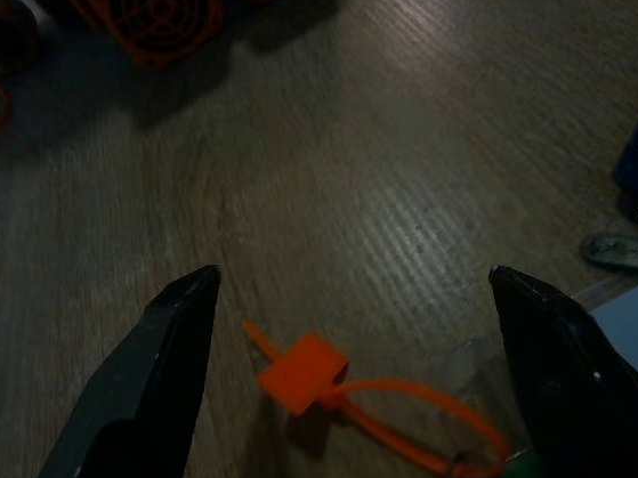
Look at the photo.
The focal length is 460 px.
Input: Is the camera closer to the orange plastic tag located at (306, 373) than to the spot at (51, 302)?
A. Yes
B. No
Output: A. Yes
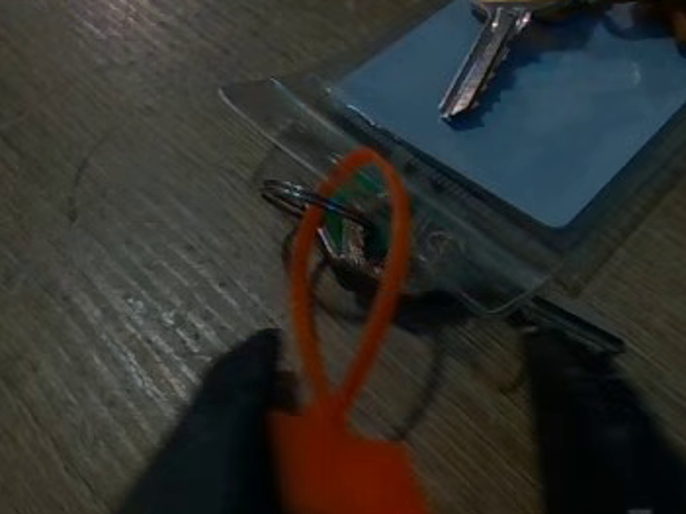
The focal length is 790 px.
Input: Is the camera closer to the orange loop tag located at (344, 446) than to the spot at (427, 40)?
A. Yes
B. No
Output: A. Yes
